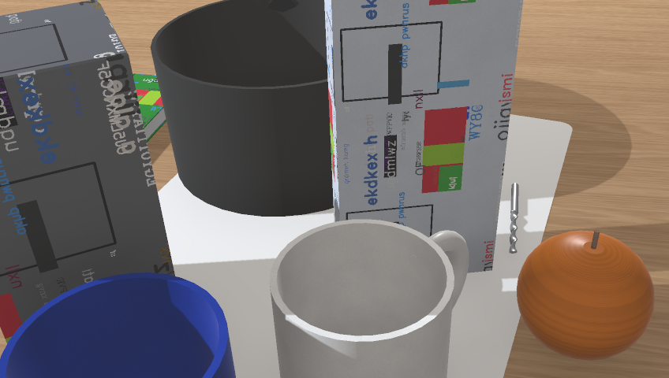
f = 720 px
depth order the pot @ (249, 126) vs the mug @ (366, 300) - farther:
pot
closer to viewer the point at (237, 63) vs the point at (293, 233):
point at (293, 233)
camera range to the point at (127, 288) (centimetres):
28
